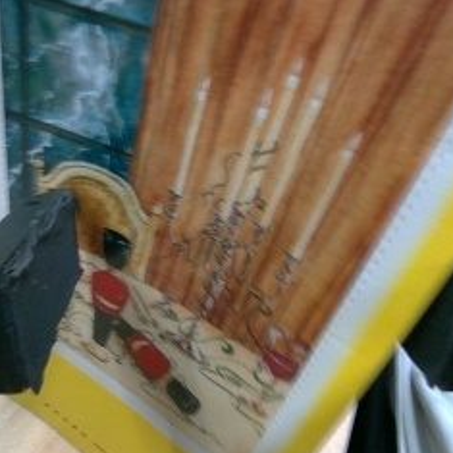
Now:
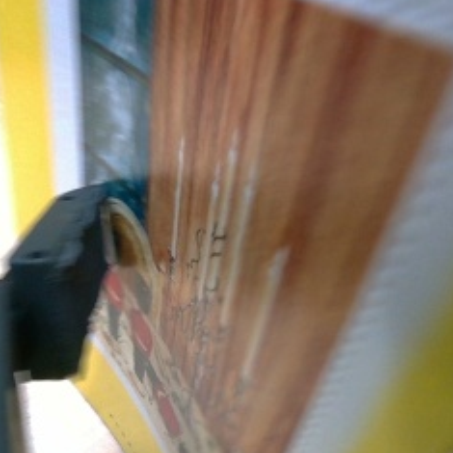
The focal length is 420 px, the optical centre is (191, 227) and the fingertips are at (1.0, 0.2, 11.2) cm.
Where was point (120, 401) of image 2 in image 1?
[69, 386]
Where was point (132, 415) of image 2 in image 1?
[86, 393]
